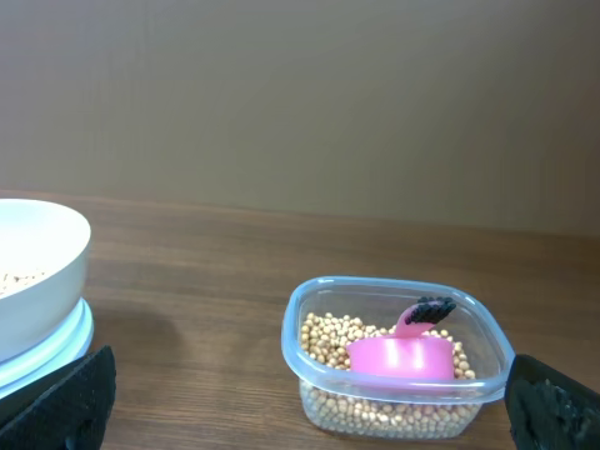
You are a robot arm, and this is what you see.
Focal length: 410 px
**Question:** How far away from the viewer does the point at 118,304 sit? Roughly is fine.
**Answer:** ~40 centimeters.

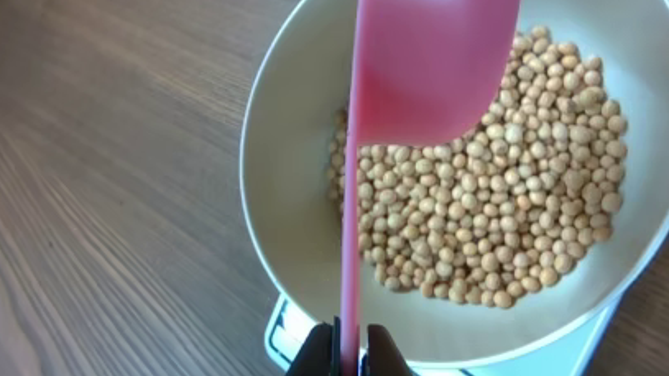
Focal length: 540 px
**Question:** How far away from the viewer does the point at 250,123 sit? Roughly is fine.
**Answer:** ~23 centimeters.

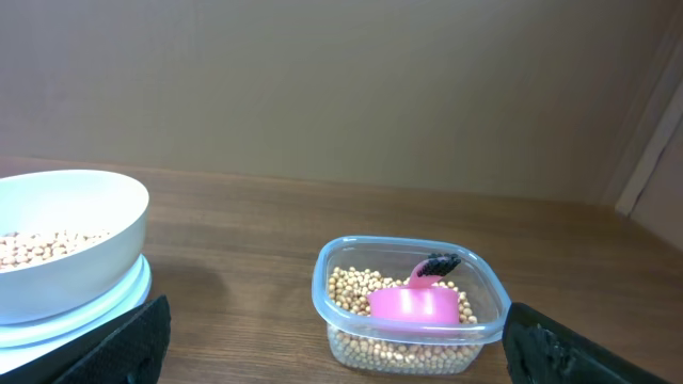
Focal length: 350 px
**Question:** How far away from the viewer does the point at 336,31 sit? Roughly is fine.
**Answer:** ~53 centimeters.

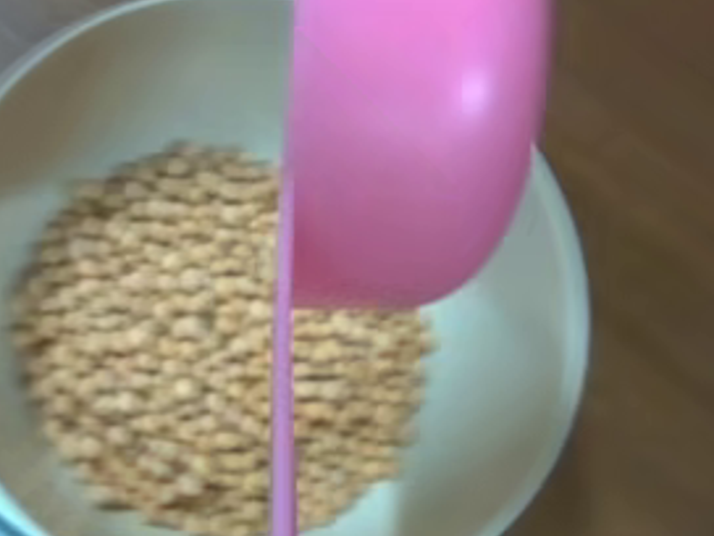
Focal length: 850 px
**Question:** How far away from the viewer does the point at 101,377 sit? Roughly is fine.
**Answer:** ~23 centimeters.

